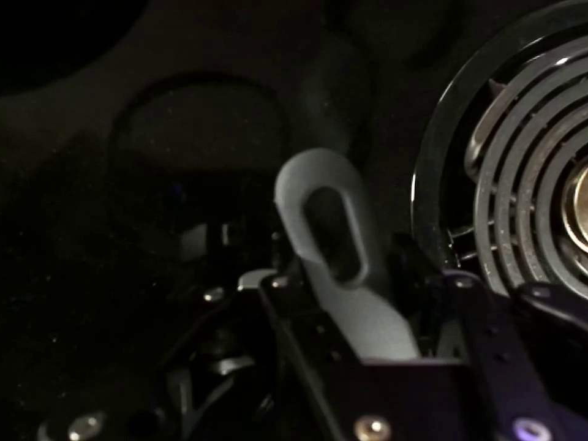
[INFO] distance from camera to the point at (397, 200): 258 mm
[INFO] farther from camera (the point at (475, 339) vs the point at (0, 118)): the point at (0, 118)
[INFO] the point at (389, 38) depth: 250 mm
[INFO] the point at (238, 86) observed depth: 238 mm
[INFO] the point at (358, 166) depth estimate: 253 mm
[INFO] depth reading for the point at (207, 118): 236 mm
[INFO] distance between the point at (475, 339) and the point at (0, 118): 235 mm
